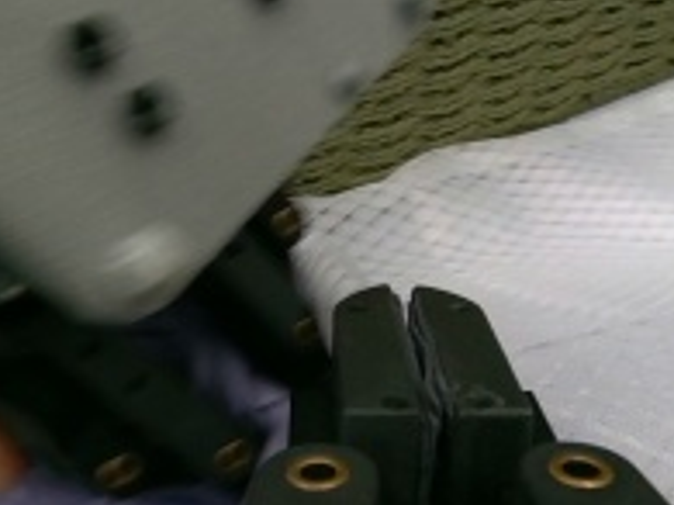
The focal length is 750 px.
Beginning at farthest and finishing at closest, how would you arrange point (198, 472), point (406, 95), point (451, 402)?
point (406, 95), point (198, 472), point (451, 402)

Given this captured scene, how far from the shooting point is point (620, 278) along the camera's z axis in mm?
250

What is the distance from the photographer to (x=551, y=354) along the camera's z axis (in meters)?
0.227

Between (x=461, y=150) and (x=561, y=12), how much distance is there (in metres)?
0.058

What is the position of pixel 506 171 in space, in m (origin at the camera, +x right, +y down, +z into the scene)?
(0.063, -0.030, 0.281)

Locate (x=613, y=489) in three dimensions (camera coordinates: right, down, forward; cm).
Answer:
(2.5, 2.1, 6.6)

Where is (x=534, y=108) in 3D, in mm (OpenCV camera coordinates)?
(76, -55, 292)

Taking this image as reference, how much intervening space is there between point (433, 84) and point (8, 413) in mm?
181

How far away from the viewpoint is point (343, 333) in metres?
0.093

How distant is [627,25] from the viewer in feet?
0.945

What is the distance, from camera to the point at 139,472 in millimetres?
137

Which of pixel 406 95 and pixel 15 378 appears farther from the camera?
pixel 406 95

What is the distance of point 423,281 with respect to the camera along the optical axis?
0.246 metres

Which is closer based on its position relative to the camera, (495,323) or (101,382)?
(101,382)

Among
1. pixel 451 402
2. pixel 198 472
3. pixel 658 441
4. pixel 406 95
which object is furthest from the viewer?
pixel 406 95

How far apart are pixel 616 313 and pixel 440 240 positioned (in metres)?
0.062

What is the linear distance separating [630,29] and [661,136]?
0.144 feet

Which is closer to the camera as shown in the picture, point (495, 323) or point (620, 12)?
point (495, 323)

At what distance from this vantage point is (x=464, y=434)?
0.249 ft

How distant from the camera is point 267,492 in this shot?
6.6 cm

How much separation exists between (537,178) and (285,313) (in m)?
0.160

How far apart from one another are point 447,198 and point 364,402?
0.658 ft

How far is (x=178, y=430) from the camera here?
13.5cm
